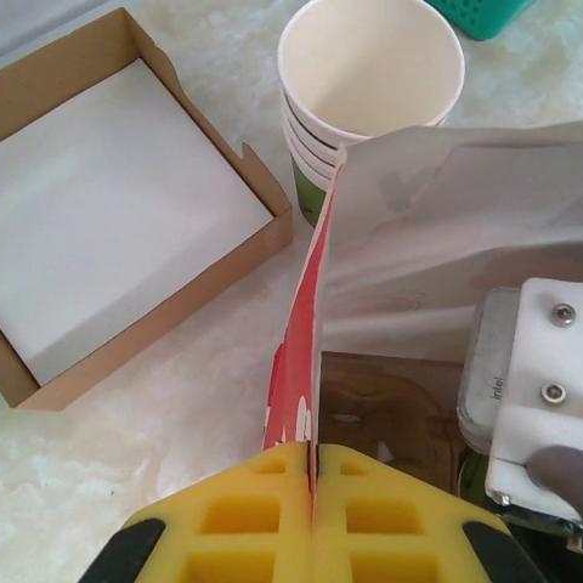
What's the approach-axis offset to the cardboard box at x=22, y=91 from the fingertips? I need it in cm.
30.9 centimeters or so.
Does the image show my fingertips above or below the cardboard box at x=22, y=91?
In the image, the fingertips are below the cardboard box at x=22, y=91.
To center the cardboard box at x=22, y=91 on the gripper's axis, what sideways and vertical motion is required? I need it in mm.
To center the cardboard box at x=22, y=91 on the tool axis, the gripper moves 216 millimeters to the left and 54 millimeters up.
